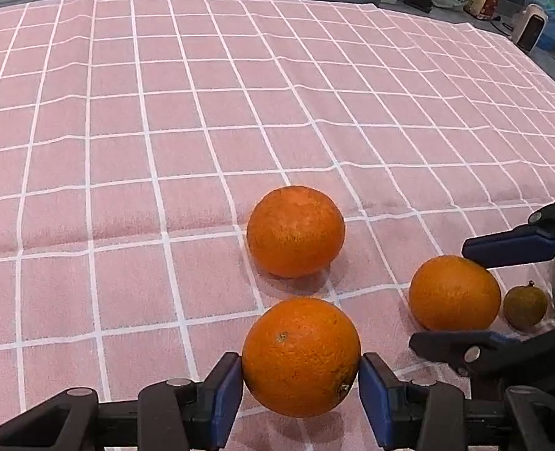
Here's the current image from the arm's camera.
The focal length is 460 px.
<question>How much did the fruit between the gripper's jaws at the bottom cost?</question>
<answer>The photo doesn't show its price, so I can't tell.</answer>
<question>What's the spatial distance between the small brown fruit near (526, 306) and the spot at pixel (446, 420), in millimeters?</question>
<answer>176 mm</answer>
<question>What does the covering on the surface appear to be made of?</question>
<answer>Woven fabric</answer>
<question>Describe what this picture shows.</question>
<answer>Black gripper jaws reach in from the bottom and right over a pink cloth with white grid lines, where three oranges and a small brownish-green fruit can be seen.</answer>
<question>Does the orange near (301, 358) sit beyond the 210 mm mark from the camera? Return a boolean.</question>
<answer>False</answer>
